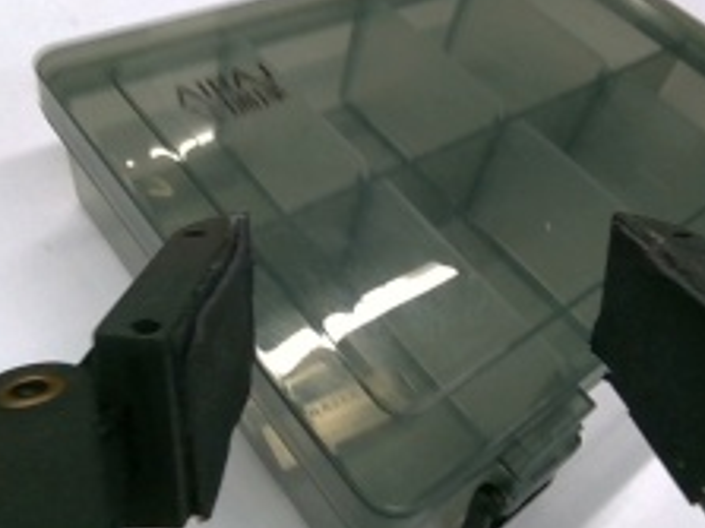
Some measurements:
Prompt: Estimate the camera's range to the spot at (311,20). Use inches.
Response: Roughly 8.1 in.

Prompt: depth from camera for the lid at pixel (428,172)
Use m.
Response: Roughly 0.178 m.

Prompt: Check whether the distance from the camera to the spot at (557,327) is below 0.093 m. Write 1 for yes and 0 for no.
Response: 0

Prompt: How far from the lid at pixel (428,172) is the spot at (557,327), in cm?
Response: Roughly 5.9 cm.

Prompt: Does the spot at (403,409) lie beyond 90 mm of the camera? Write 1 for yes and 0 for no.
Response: 1

